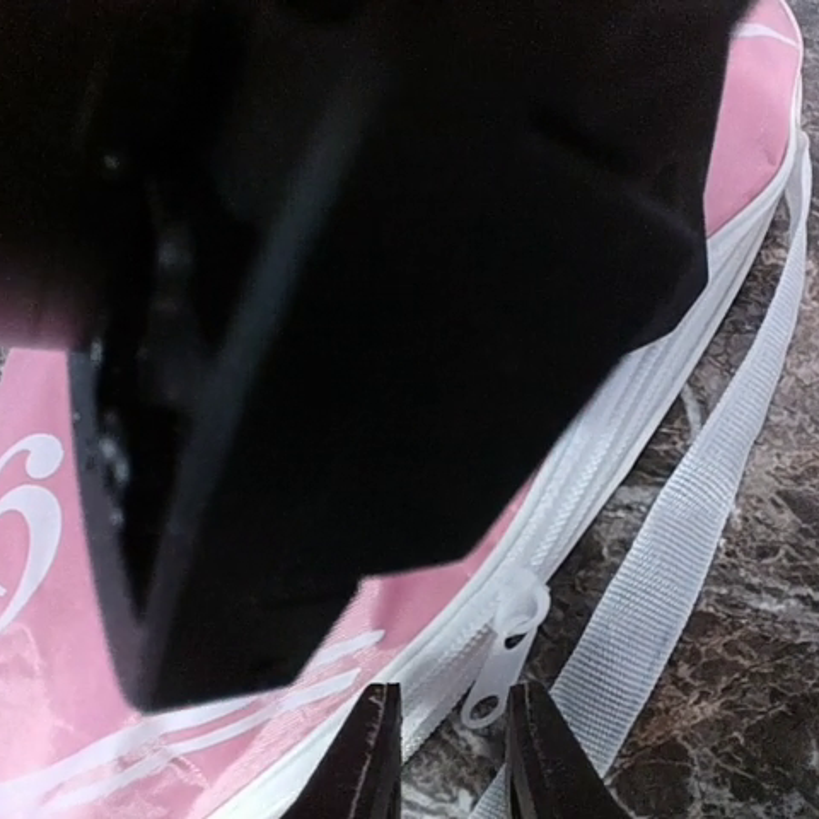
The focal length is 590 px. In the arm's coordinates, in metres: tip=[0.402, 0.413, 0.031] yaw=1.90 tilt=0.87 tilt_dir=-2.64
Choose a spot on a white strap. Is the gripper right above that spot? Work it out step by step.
White strap: at (606, 683)
Where the gripper would land: (470, 700)
Offset right in the picture ≈ 0.027 m
Offset up in the picture ≈ 0.002 m
Picture right, in the arm's axes = (cos(yaw), sin(yaw)) = (cos(1.90), sin(1.90)) = (-0.323, 0.946)
Picture up, in the arm's axes = (-sin(yaw), cos(yaw)) = (-0.946, -0.323)
Move = offset right × picture right + offset up × picture up = 0.027 × (-0.323, 0.946) + 0.002 × (-0.946, -0.323) = (-0.011, 0.025) m
Target = tip + move = (0.402, 0.413) + (-0.011, 0.025) = (0.391, 0.438) m
Length of the move = √((-0.011)² + 0.025²) = 0.027 m
Lined up (within 0.02 m)? 0.027 ≥ 0.02, so no
